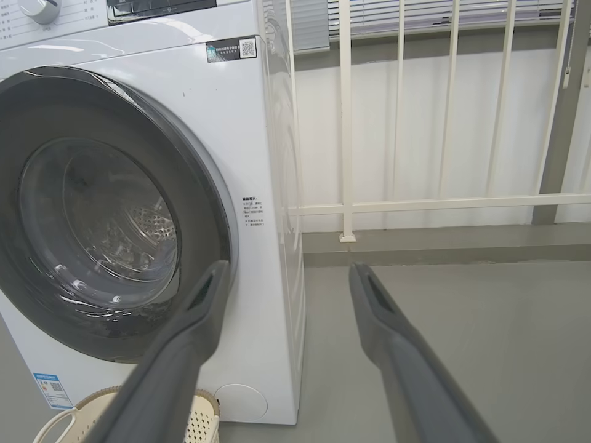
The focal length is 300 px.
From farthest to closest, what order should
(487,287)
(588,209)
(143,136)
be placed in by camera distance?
(588,209) → (487,287) → (143,136)

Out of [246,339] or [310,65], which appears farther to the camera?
[310,65]

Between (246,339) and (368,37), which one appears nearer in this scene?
(246,339)

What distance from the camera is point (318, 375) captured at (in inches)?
28.31

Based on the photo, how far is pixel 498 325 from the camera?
2.781ft

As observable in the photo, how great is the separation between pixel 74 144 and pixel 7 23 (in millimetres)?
190

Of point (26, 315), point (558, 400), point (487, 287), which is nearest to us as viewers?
point (26, 315)

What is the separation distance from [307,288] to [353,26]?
945 mm

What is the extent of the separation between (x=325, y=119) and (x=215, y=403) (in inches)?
38.95

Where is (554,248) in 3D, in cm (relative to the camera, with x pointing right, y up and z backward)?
(97.3, -10.3, -114.6)

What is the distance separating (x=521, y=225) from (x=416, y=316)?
79.3 centimetres

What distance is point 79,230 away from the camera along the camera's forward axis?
1.779ft

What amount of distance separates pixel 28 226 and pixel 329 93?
0.998 metres

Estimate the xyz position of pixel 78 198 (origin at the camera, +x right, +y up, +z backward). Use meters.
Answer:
(-0.392, 0.042, -0.518)

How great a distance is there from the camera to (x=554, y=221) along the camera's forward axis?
4.250 feet

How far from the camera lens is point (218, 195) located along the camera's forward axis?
16.04 inches

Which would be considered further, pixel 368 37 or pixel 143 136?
pixel 368 37

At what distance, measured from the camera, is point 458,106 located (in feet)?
3.739

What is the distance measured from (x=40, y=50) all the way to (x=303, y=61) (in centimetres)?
88.8

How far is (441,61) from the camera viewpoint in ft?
3.582

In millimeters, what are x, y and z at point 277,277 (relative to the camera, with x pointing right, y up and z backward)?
(-28, -90, -480)

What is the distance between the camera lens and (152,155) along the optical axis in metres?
0.390

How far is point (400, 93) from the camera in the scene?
3.610 ft
